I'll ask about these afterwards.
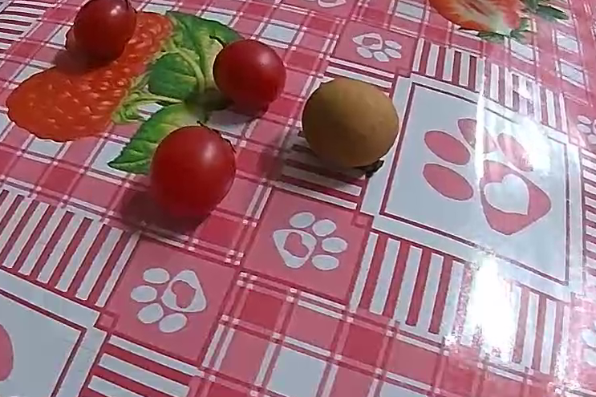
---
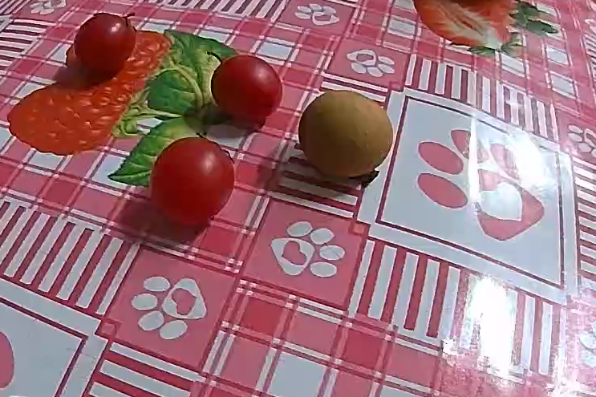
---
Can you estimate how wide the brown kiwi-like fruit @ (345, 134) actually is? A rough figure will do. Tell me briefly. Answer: I'd say 27 mm.
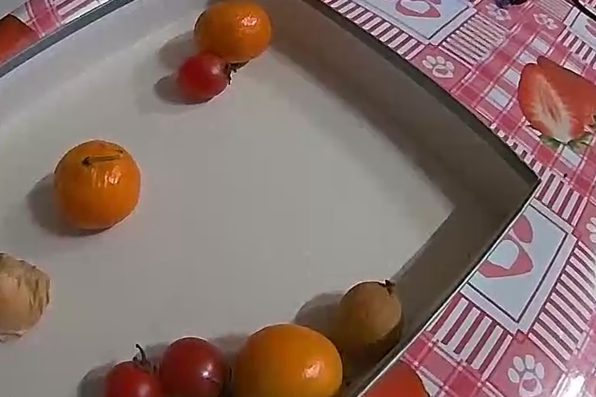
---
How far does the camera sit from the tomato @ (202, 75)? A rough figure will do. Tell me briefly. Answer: I'd estimate 217 mm.
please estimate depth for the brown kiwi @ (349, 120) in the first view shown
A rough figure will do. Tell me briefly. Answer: The brown kiwi @ (349, 120) in the first view shown sits about 127 mm away.
